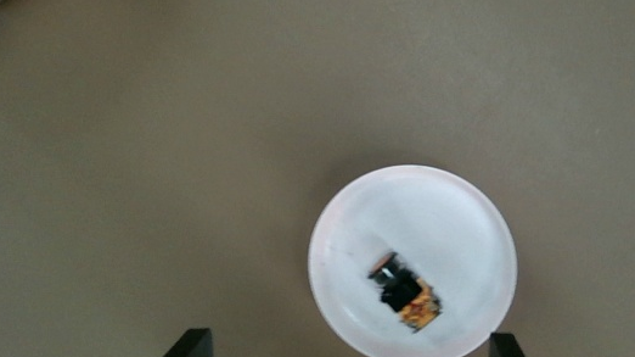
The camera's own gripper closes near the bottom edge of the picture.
The arm's lateral step to align the jaws with the white plate at (420, 212) is 4.3 cm to the right.
The camera is separated from the white plate at (420, 212) by 42.0 cm.
